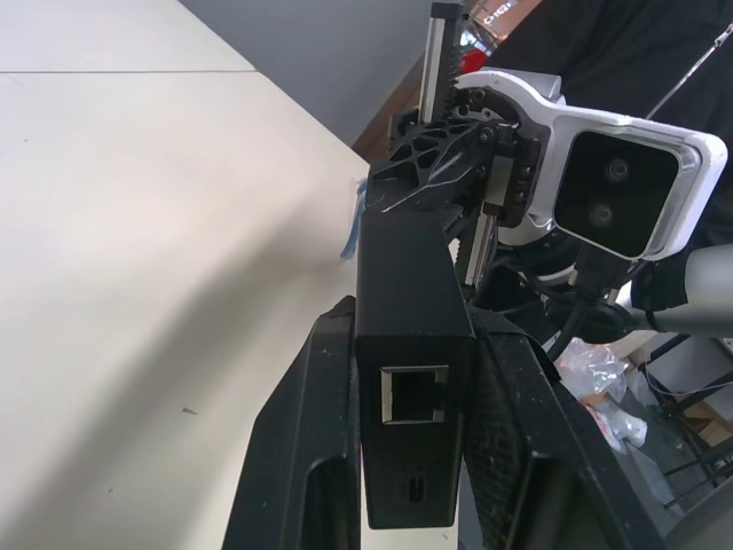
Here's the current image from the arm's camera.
- What's the grasp width for the box?
- 1.8 centimetres
- How long is the box from one end to the other?
A: 9.5 centimetres
B: 6.7 centimetres
- B
